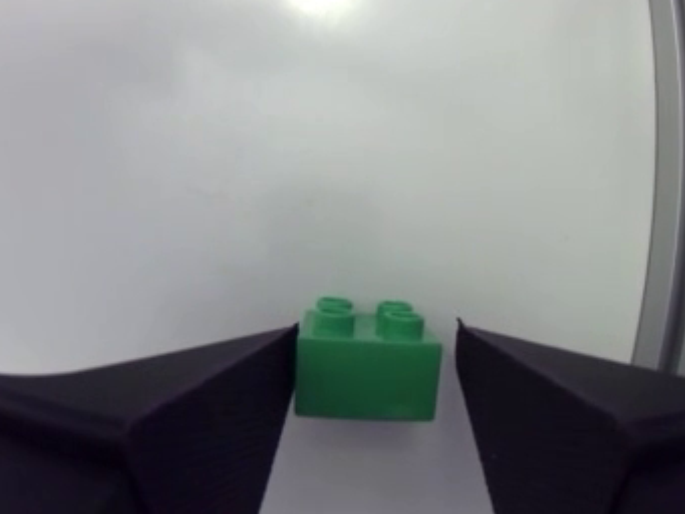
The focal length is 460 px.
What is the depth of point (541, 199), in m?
0.131
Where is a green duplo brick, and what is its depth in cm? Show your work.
Pixel: (366, 366)
Opposite edges: (296, 355), (438, 364)
Size in the image = √((438 - 296)² + (364 - 355)²) = 142 px
Actual size ≈ 3.0 cm
Distance from the camera = focal length × actual size / size in the image = 460 × 3.0 / 142 = 9.7 cm
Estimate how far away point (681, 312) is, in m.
0.116
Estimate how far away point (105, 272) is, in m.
0.119
